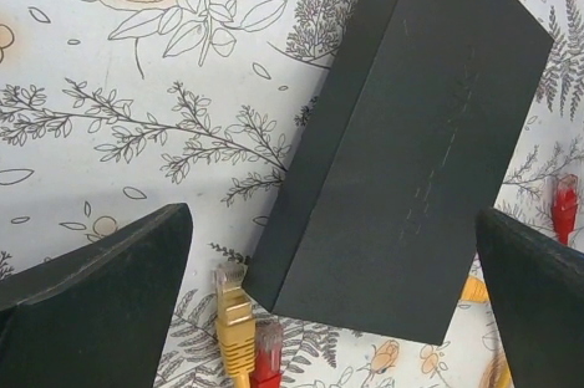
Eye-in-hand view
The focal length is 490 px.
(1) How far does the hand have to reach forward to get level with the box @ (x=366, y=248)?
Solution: 12 millimetres.
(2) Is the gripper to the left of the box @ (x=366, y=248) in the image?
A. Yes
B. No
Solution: A. Yes
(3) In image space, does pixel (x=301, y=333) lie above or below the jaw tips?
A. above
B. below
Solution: B. below
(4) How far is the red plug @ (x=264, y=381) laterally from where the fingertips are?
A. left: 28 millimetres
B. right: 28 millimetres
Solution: A. left: 28 millimetres
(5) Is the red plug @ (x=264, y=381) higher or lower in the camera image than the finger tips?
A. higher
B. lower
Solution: B. lower
